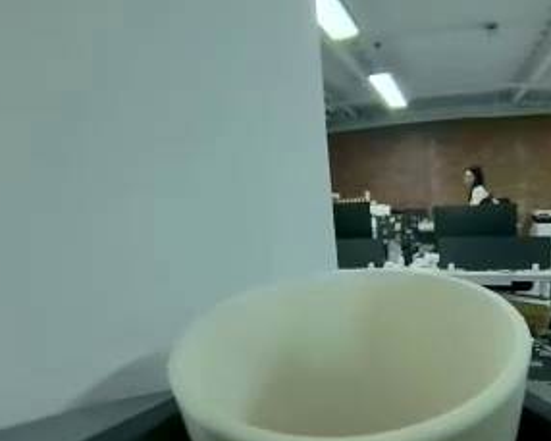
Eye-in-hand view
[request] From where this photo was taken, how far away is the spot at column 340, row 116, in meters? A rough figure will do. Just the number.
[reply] 3.6
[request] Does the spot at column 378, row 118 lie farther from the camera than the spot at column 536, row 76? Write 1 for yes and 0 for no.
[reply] 1
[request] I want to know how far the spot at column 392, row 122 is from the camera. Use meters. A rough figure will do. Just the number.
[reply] 3.4
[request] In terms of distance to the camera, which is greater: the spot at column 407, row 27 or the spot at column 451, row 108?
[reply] spot at column 451, row 108
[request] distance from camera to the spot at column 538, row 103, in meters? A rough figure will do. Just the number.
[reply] 2.7
